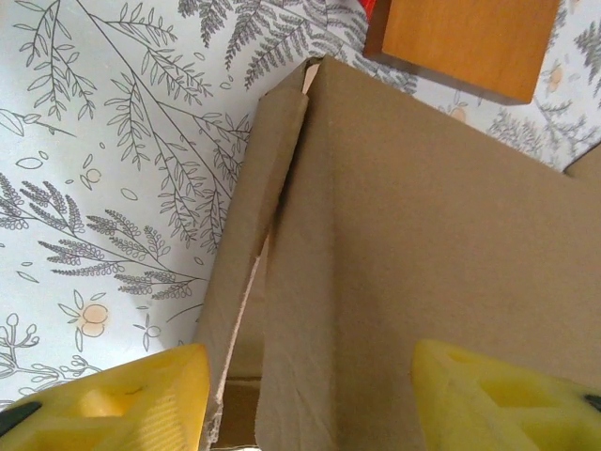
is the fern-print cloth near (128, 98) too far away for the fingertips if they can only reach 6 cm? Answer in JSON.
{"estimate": true}
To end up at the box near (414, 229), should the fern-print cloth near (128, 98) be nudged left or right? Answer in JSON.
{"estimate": "right"}
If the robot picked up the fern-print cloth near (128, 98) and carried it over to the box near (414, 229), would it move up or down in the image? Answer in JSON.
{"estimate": "down"}
